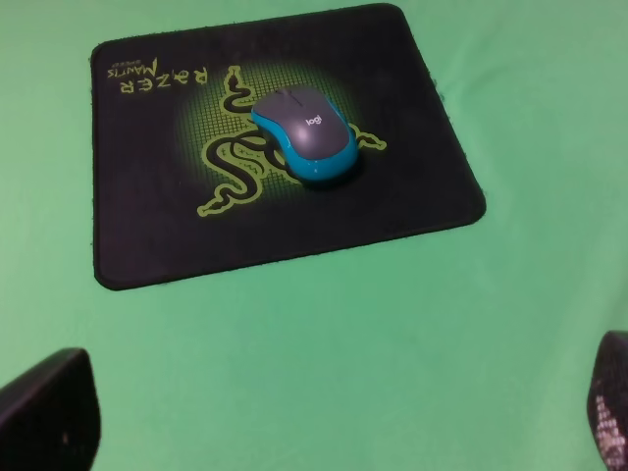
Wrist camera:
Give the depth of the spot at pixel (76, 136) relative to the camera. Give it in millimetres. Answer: Somewhere near 459 millimetres.
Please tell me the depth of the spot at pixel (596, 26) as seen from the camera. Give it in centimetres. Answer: 53.5 centimetres.
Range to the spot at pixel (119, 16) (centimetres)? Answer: It's roughly 53.4 centimetres from the lens.
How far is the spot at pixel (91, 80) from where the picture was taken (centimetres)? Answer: Roughly 49.1 centimetres from the viewpoint.
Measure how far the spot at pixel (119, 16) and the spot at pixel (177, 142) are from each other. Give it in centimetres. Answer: Best guess: 16.2 centimetres.
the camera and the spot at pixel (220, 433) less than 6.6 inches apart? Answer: Nope.
